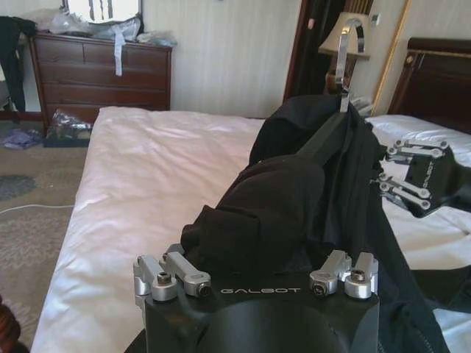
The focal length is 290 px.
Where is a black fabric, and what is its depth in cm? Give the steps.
Pixel: (12, 26)
Edges: (18, 18), (18, 109)
Size in pixels = 109 - 18 = 91 px
Real size ~ 68.2 cm
Depth = focal length * real size / size in pixels = 290 * 68.2 / 91 = 217.3 cm
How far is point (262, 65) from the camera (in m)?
3.63
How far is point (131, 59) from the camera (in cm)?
268.4
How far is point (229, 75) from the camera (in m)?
3.56
